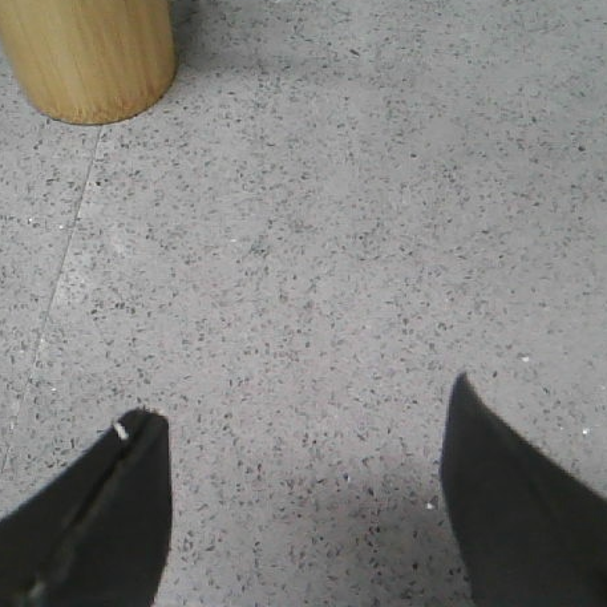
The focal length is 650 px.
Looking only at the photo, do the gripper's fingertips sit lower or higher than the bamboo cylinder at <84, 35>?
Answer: In the photo, the gripper's fingertips appear lower than the bamboo cylinder at <84, 35>.
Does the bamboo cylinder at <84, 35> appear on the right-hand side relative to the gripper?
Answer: No
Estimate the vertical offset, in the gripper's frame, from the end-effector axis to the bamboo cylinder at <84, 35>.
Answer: The gripper should go 6.7 cm up.
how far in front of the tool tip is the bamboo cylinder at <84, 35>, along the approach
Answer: 19.7 cm along the approach axis.
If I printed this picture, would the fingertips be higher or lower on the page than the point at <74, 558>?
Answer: The fingertips are higher in the picture.
